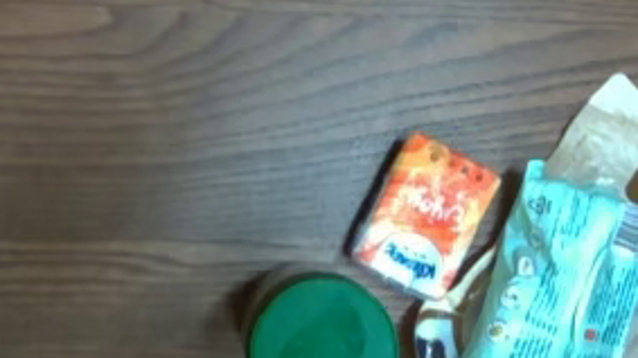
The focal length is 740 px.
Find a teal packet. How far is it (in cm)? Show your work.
Pixel: (580, 242)
Edge pixels: (495, 268), (632, 315)
Span in pixels = √((632 - 495)² + (315 - 268)²) = 145 px
True span ≈ 7.2 cm
Distance from the camera = focal length · true span / span in pixels = 740 · 7.2 / 145 = 36.7 cm
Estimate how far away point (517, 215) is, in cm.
38.5
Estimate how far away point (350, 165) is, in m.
0.400
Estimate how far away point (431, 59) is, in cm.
40.4
